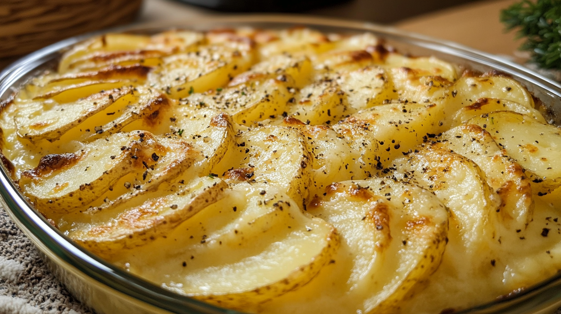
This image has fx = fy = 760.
Tell me if the golden brown potato slice at (x=239, y=249) is nearer to the camera than 0.19 metres.
no
How distant is the golden brown potato slice at (x=239, y=249) from pixel (x=471, y=219)? In m, please. Roughly is fine.
0.08
I'd like the distance from the camera to pixel (x=297, y=256). In m, please. Roughly is fine.
0.23
distance camera pixel (x=471, y=219)
In m, please. Roughly is fine.
0.25
